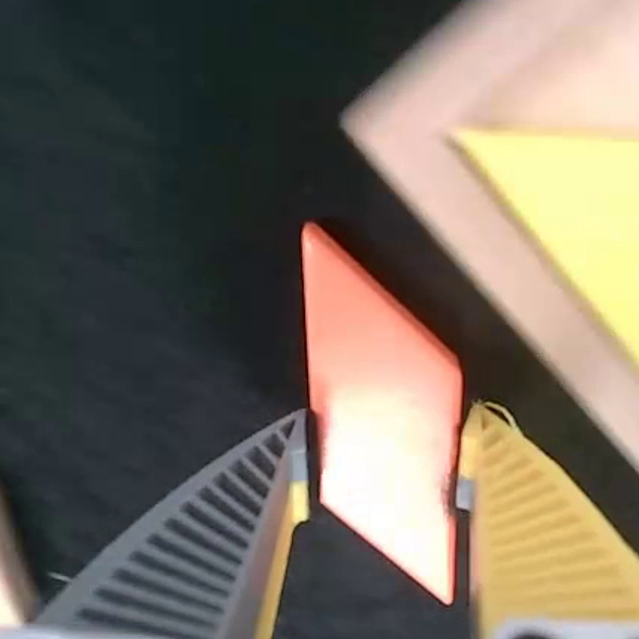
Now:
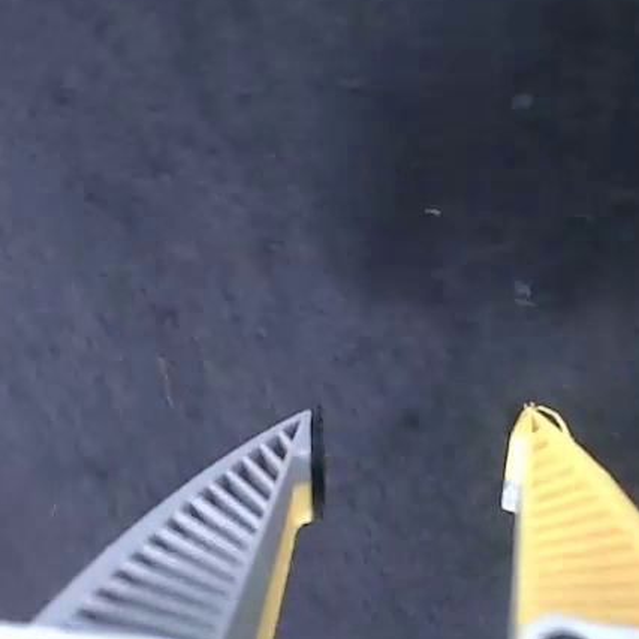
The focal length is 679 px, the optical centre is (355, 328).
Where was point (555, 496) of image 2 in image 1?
on the gripper
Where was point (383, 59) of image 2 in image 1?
out of view
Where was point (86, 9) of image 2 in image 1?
out of view
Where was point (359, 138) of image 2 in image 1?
out of view
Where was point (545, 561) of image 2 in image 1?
on the gripper
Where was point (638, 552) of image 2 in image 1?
on the gripper
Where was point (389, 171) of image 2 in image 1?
out of view
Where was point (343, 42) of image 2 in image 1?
out of view
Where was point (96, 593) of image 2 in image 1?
on the gripper
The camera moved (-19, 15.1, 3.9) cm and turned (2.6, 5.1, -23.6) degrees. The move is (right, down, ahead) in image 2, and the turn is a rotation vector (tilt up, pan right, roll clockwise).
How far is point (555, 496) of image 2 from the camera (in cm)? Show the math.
Same point in image 1: it moves with the camera, so can't triangulate
Depth by eye ≈ 10.7 cm
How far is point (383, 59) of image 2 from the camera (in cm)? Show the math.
Same point in image 1: out of view, so can't triangulate
Depth by eye ≈ 13.8 cm
